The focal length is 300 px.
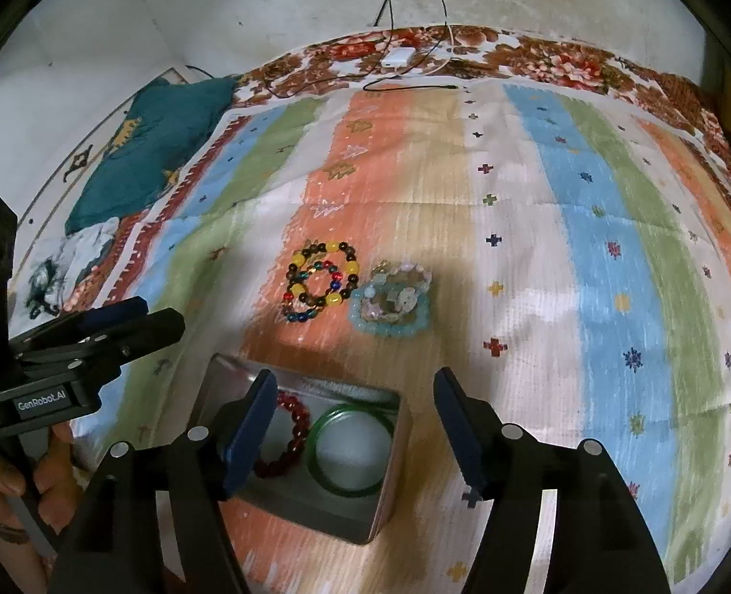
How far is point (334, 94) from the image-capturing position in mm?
553

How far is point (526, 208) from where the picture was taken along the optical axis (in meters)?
0.275

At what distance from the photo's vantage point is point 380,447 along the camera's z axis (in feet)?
0.642

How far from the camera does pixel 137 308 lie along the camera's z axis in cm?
16.8

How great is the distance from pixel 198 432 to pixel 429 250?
0.829 feet

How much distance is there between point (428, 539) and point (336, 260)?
0.263 metres

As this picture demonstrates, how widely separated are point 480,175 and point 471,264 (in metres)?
0.137

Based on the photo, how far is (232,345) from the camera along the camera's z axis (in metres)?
0.268

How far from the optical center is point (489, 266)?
25.5cm

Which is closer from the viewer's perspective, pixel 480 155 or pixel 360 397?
pixel 360 397

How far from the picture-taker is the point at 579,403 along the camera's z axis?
6.72 inches

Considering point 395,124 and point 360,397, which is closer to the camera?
point 360,397

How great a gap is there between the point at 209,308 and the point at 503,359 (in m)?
0.302

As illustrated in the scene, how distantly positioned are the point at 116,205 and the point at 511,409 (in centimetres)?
83.6

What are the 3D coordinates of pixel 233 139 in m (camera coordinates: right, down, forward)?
(-0.303, -0.367, 0.562)

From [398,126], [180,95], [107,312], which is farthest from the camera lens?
[180,95]

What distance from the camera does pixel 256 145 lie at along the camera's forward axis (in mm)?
501

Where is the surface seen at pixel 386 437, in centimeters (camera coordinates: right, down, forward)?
(1.6, 10.3, 19.9)

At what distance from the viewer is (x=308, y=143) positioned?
0.446 meters

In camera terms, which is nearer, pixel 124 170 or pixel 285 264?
pixel 285 264

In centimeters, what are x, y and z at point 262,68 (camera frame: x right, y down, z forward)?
(-35.2, -80.0, 74.7)

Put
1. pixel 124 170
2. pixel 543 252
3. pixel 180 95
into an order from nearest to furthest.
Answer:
pixel 543 252 < pixel 124 170 < pixel 180 95

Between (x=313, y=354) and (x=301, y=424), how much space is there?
62mm
